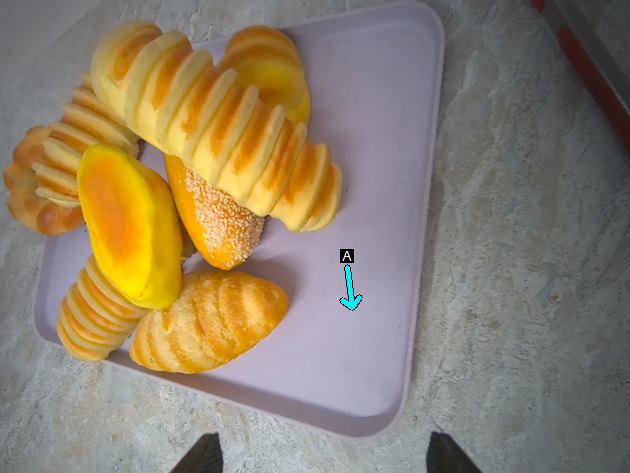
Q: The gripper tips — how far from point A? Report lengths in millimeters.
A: 128 mm
